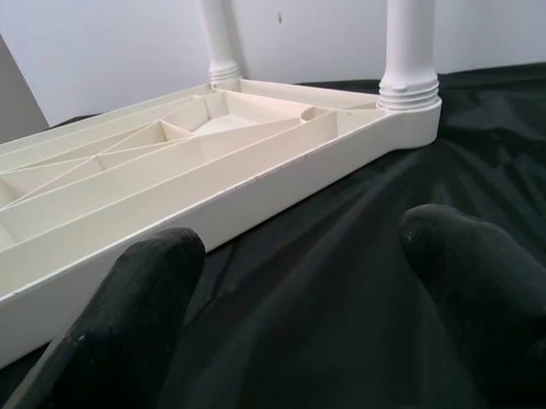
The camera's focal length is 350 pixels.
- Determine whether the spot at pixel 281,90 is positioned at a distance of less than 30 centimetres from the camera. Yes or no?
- No.
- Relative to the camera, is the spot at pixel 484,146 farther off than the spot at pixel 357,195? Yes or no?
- Yes.
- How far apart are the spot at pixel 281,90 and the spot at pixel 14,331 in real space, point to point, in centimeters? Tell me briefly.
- Straight line: 35 centimetres.
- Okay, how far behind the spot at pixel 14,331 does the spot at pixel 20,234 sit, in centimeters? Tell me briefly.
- The spot at pixel 20,234 is farther by 8 centimetres.
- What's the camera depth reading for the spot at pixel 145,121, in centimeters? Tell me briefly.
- 43 centimetres from the camera.
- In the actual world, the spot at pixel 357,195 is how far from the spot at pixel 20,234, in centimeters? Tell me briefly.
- About 24 centimetres.
